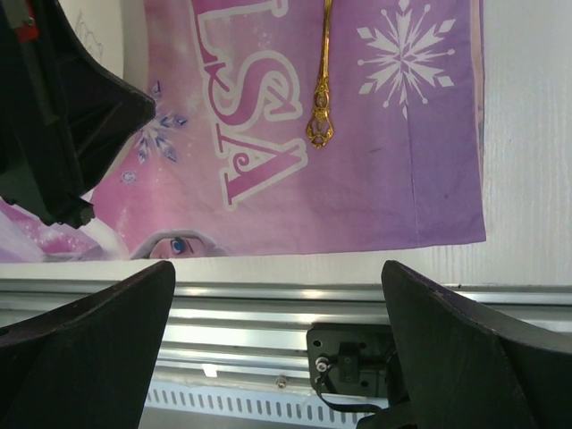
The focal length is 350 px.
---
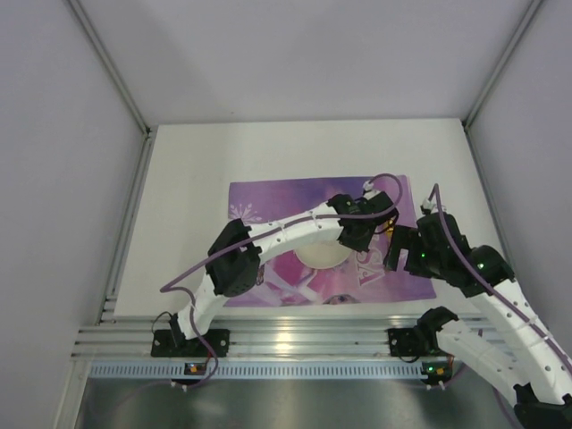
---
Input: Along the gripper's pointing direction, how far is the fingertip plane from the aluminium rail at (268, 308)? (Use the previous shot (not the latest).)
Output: 6.4 centimetres
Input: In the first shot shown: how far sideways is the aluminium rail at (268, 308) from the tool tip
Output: 1.2 centimetres left
